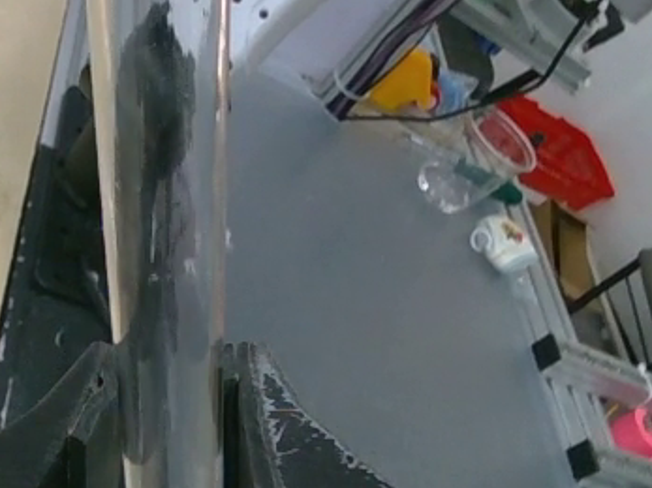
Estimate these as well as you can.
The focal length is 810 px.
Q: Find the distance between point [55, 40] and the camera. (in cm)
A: approximately 64.4 centimetres
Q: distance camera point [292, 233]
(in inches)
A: approximately 26.8 inches
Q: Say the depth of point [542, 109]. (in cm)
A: approximately 326.7 centimetres
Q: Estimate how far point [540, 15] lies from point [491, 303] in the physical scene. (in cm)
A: approximately 71.9 centimetres
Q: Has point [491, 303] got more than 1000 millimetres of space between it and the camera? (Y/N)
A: N
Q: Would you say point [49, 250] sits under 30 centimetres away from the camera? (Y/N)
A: N
